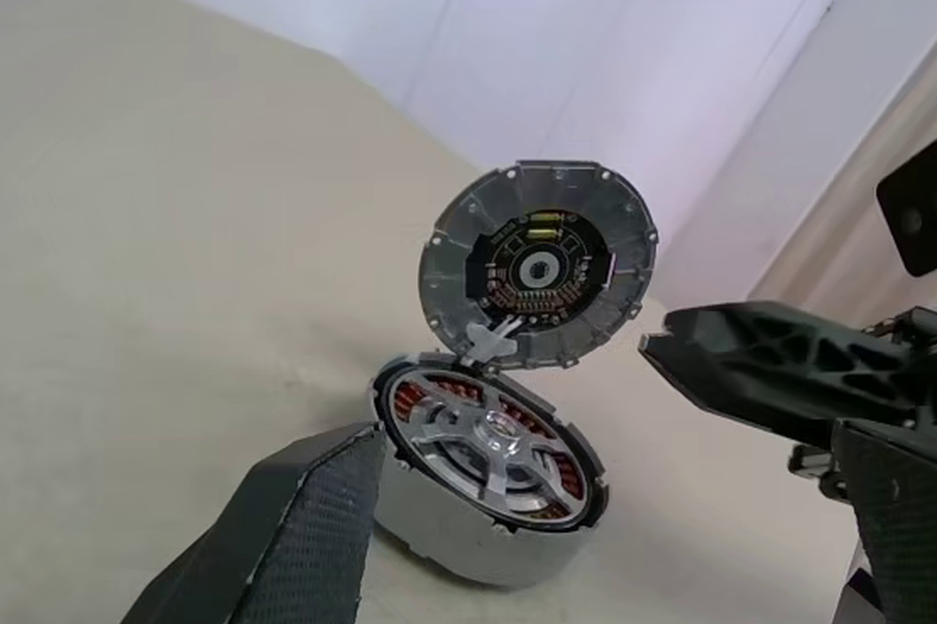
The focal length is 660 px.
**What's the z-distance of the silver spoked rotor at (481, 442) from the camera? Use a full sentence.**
The silver spoked rotor at (481, 442) lies at roughly 0.228m from the camera.

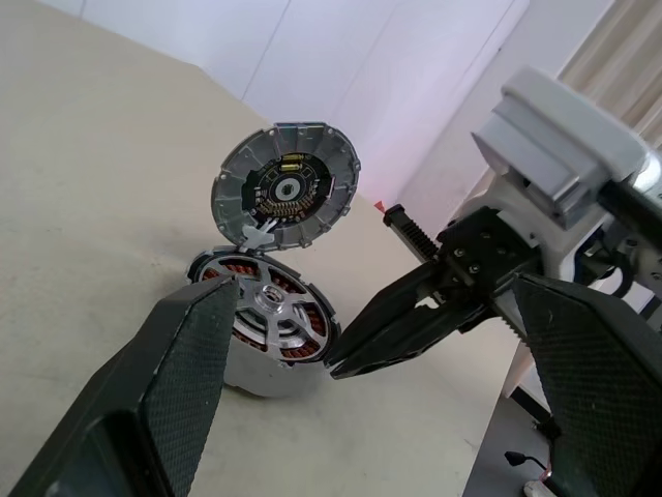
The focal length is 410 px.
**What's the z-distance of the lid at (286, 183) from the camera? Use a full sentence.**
The lid at (286, 183) lies at roughly 0.210m from the camera.

